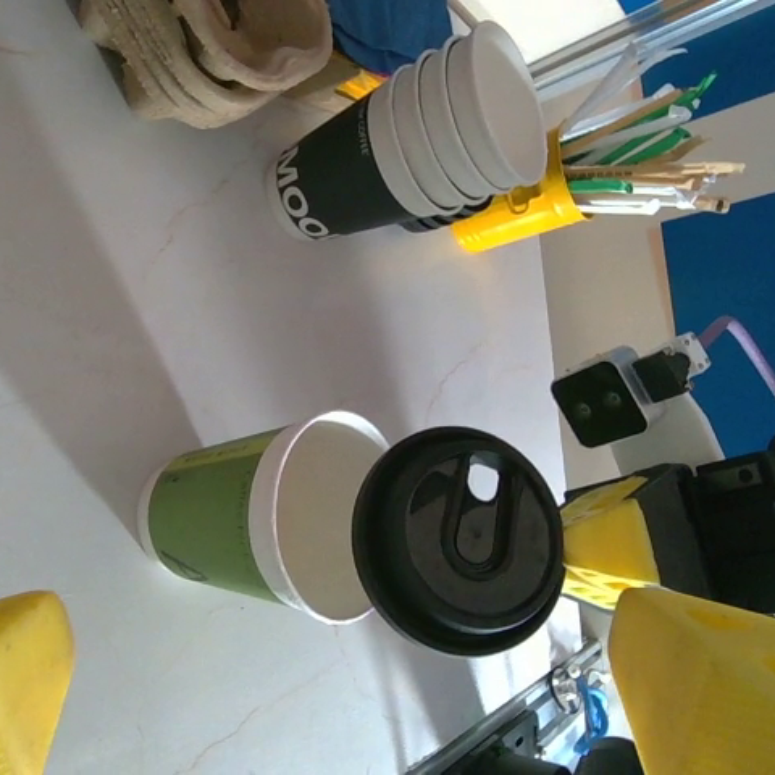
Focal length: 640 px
(1) how far ahead along the gripper direction is the cup at (498, 113)
[inches]
Solution: approx. 11.0 in
(2) Distance from the end of the fingers to the round black lid, please. [inches]
Solution: approx. 6.1 in
(3) Relative to my gripper, is the cup at (498, 113) on the left or the right?
Solution: right
(4) I'm the arm. In my wrist camera, how far is the cup at (498, 113) above or below where I'm pointing, in inches?
Solution: 2.3 in up
